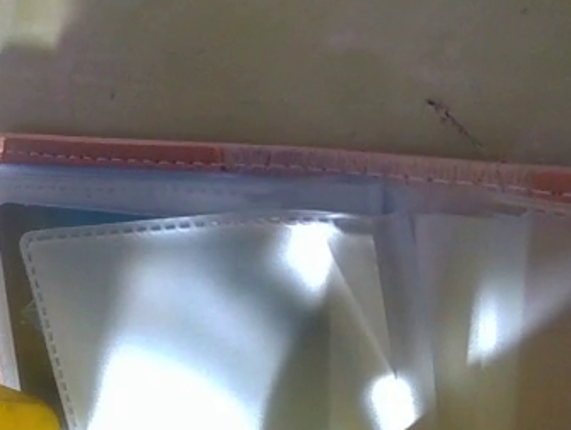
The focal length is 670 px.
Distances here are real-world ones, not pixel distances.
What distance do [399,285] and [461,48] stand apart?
2.9cm

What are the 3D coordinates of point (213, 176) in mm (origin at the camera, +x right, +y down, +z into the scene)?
(-10, -5, 93)

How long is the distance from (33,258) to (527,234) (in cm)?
7.2

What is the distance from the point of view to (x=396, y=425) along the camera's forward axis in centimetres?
8.7

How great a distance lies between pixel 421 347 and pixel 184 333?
33mm

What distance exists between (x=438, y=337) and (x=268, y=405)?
0.084ft

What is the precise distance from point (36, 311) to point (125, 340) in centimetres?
1.7

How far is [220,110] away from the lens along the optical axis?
9.8cm

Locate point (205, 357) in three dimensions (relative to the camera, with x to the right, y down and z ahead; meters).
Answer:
(-0.011, 0.020, 0.093)

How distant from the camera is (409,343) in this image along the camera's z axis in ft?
0.274

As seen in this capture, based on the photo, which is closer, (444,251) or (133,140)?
(444,251)

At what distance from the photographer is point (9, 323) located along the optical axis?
107mm

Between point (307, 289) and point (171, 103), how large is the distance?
0.124 ft

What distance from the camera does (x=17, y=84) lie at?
118 millimetres

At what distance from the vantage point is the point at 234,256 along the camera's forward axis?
87 millimetres

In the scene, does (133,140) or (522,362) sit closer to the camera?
(522,362)

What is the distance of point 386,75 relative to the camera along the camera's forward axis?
0.276ft

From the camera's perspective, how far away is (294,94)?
0.300 ft

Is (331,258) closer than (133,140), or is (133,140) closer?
(331,258)

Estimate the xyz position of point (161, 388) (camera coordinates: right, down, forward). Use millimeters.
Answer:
(-18, 25, 97)

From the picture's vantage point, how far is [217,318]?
0.090m
